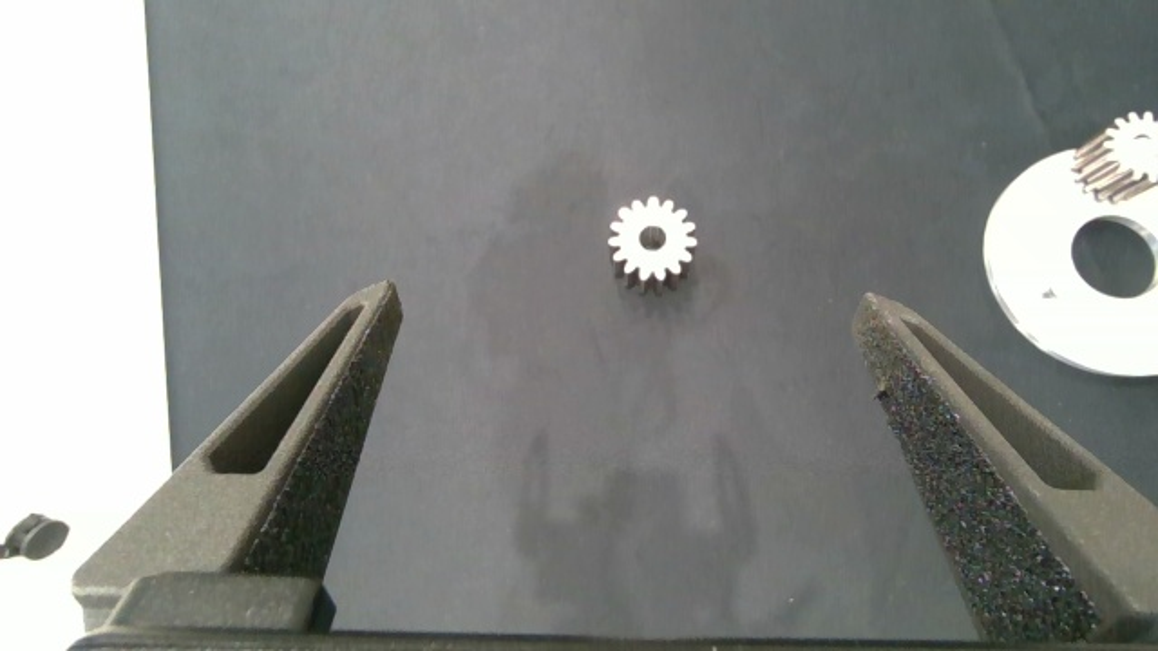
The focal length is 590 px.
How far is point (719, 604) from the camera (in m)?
0.328
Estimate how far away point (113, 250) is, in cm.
40.1
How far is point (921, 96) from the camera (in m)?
0.380
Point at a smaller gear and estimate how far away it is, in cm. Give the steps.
Position in the image: (654, 243)
Edge pixels: (615, 234), (691, 256)
Apparent size = √((691 − 615)² + (256 − 234)²) = 79 px
True size ≈ 4.6 cm
Depth = focal length × true size / apparent size = 590 × 4.6 / 79 = 34.4 cm
